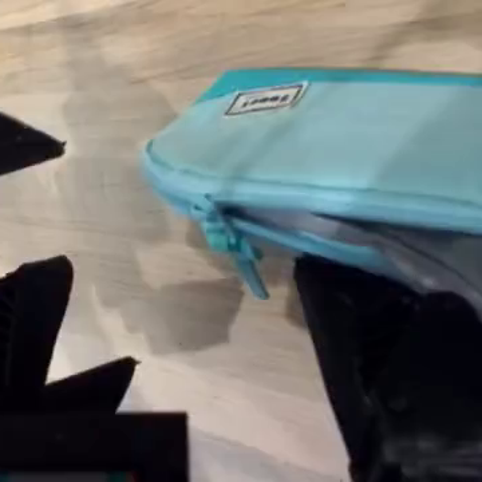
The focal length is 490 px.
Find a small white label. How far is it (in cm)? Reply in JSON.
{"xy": [276, 98], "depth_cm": 21.1}
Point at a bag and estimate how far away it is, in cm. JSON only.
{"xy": [419, 176], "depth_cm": 14.8}
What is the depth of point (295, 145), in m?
0.181
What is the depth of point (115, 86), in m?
0.309
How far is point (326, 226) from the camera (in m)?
0.191
